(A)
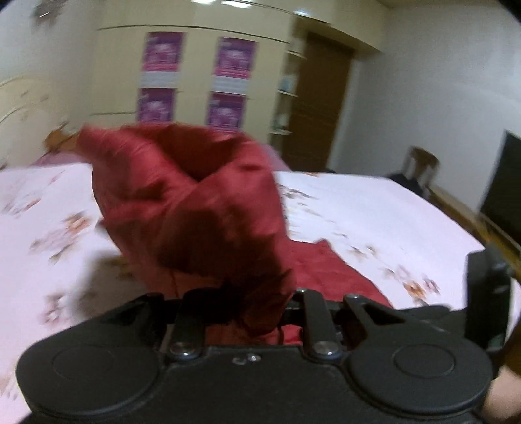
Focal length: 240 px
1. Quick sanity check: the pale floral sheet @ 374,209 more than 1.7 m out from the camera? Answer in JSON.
{"result": false}
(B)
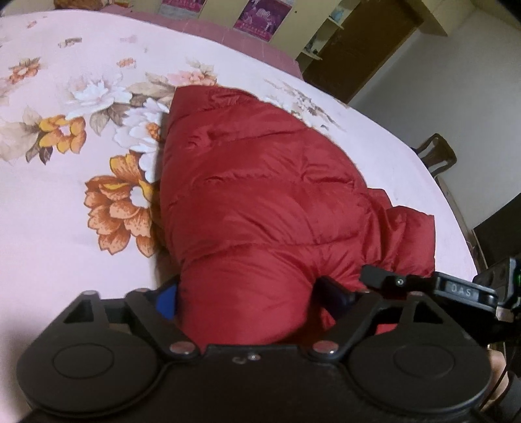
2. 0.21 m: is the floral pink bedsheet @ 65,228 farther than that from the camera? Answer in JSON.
{"result": false}
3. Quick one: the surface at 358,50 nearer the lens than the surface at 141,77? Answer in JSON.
{"result": false}
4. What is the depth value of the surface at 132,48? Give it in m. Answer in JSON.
{"result_m": 0.30}
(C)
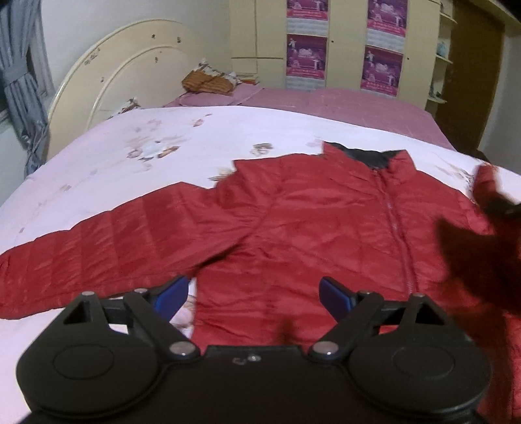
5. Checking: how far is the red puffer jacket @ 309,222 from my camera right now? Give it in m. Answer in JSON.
{"result_m": 0.29}
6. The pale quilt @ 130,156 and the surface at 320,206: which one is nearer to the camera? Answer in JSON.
{"result": "surface at 320,206"}
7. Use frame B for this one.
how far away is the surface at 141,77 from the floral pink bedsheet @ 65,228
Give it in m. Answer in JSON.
{"result_m": 0.24}
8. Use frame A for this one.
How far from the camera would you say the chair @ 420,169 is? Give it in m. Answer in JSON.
{"result_m": 1.99}
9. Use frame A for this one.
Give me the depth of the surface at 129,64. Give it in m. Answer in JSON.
{"result_m": 1.82}
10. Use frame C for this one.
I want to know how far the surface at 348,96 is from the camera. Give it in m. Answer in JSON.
{"result_m": 1.56}
